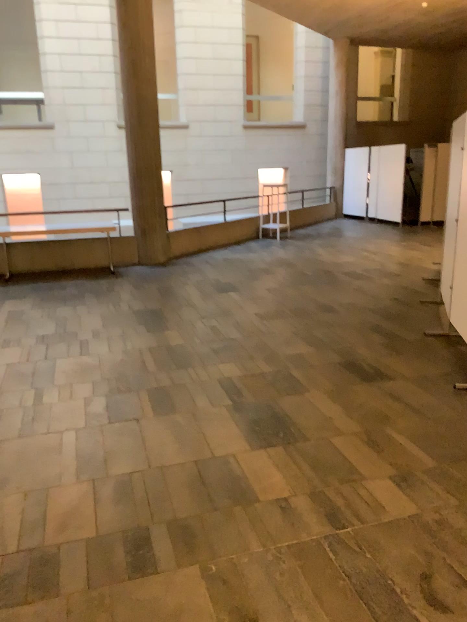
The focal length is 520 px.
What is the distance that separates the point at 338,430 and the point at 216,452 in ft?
2.42

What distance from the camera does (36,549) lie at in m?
2.17

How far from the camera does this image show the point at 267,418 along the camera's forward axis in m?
3.26

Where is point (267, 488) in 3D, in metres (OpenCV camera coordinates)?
(0.17, 0.90, 2.55)

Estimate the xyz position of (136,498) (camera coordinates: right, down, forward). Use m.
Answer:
(-0.46, 0.93, 2.49)

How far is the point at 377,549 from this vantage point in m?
2.12

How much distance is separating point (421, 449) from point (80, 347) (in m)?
2.94

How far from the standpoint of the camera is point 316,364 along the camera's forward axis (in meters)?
4.07

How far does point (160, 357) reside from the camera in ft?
14.1

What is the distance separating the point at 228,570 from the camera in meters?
2.02

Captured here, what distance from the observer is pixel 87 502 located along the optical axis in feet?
8.08

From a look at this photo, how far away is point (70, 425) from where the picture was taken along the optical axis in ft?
10.6

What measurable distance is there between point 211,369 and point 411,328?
2016mm

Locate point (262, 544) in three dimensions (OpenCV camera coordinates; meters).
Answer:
(0.13, 1.00, 2.16)

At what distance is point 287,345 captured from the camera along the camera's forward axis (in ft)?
14.7

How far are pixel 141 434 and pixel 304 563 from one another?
135cm

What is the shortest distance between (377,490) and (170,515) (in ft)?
3.23

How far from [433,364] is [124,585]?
9.52 ft
